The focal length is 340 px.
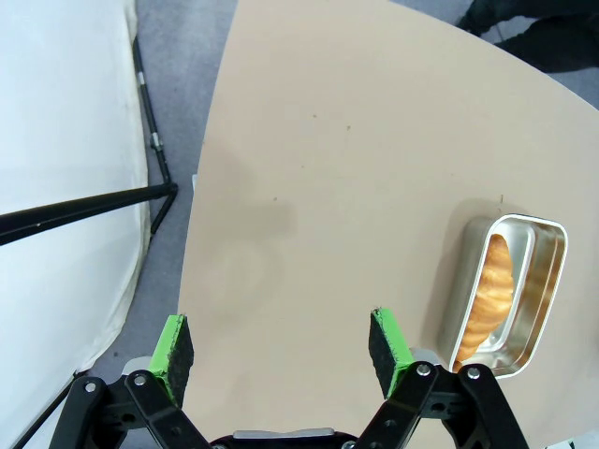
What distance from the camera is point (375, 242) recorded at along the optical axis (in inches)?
12.93

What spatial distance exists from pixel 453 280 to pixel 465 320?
56 millimetres

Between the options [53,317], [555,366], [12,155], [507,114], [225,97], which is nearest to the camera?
[225,97]

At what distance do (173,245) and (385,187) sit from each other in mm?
1022

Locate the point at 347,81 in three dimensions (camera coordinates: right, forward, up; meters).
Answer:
(0.045, 0.296, 0.138)

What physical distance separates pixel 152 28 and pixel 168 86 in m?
0.253

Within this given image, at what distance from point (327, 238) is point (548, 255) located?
10.08 inches

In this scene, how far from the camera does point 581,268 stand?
361mm

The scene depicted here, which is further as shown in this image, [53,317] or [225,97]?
[53,317]

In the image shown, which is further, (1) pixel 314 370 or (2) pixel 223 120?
(1) pixel 314 370

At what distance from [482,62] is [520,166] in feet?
0.409

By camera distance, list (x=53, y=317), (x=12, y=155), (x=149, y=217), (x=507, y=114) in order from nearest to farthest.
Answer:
(x=507, y=114)
(x=12, y=155)
(x=53, y=317)
(x=149, y=217)

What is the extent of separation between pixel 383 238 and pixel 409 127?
11.2 centimetres

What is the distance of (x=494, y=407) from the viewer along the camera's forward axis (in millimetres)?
76

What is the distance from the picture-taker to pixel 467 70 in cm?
30.0

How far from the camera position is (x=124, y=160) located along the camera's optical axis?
1010mm

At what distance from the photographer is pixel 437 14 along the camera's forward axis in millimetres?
1066

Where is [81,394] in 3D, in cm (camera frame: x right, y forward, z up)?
(-6.5, 7.9, -4.9)

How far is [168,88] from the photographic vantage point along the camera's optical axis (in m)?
1.071

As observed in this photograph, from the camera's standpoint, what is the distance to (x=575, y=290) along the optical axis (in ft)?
1.203

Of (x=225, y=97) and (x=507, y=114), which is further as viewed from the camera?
(x=507, y=114)

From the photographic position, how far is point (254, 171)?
30.7 cm

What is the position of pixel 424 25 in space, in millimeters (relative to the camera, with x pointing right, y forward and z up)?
(128, 288, 208)
